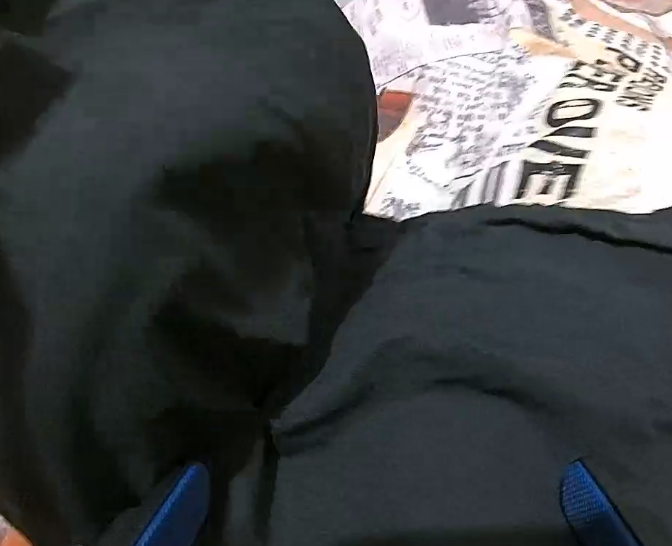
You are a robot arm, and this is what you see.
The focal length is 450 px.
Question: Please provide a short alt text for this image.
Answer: Dark creased fabric on a newspaper-print cover, seen from above two blue gripper tips.

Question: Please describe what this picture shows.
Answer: The picture shows a close view of dark, creased fabric lying on a surface with a newspaper-style print, with two blue gripper tips visible at the lower edge.

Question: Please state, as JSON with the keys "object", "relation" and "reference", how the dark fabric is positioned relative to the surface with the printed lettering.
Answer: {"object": "dark fabric", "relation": "on", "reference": "surface with printed lettering"}

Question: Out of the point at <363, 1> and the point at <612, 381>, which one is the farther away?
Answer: the point at <363, 1>

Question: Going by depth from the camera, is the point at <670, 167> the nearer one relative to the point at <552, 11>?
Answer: yes

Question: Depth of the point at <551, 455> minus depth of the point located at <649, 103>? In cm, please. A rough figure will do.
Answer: approx. -12 centimetres

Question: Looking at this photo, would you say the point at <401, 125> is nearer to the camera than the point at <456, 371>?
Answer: no

